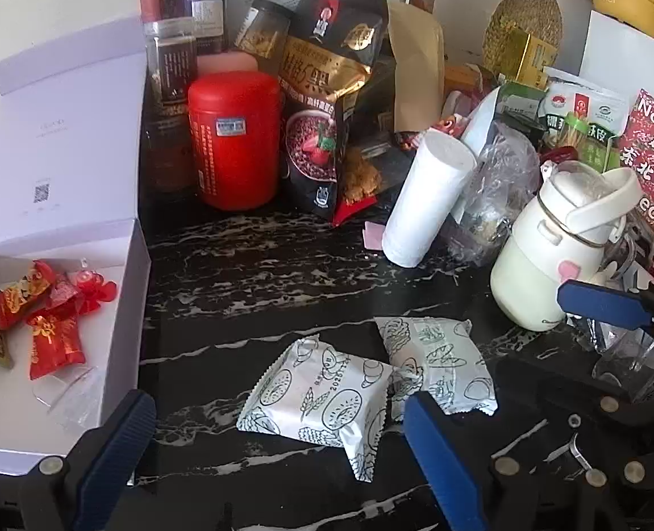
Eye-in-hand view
the open lilac box at 25,413 distance from viewpoint: 183mm.
the black snack bag at 332,90 distance from viewpoint: 338mm.
the cream bottle at 553,249 distance from viewpoint: 255mm.
the paper roll at 428,197 distance from viewpoint: 302mm.
pixel 405,190 distance from viewpoint: 327mm.
pixel 493,325 distance from viewpoint: 322mm.
